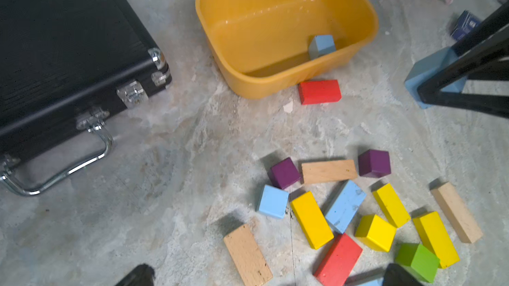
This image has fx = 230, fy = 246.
(1) How far does the TCP still need to travel forward to reach the level of the yellow plastic tub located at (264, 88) (centimetres)? Tell me briefly.
Solution: About 22.8cm along the axis.
(2) I'm the arm. In my wrist camera, how far is the yellow plastic tub above or below where I'm pointing (centimetres)? Tell me briefly.
Solution: Go 1.1cm up.
(3) How far must I translate sideways so my jaws align with the yellow plastic tub (centimetres)? Tell me briefly.
Solution: Should be 0.5cm left.
